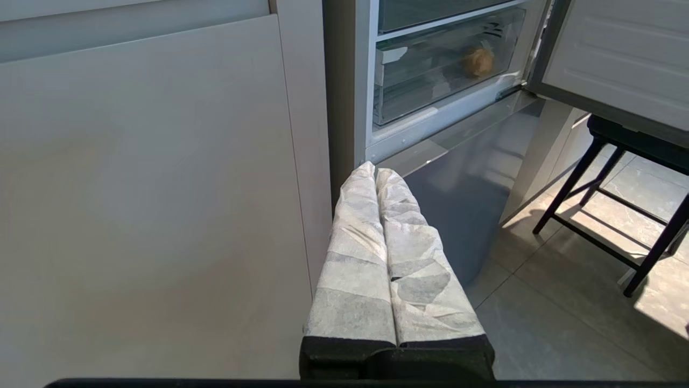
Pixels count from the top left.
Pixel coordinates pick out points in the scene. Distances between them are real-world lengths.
### What is the direct line distance between pixel (168, 135) and pixel (301, 71)?
About 194 mm

### Compute the depth of pixel (22, 100) in camera coordinates.
About 319 mm

### depth of pixel (601, 60)
About 723 mm

### Is pixel (201, 192) further back in the scene than pixel (55, 106)? Return a boolean.
True

### distance from camera to pixel (168, 135)?
About 416 mm

### If I'm looking through this camera, how far away is pixel (507, 67)?
About 853 mm

### Please give distance of pixel (201, 192) from pixel (55, 106).
About 184 mm

### How far back from the lens is pixel (301, 71)?
About 488 mm

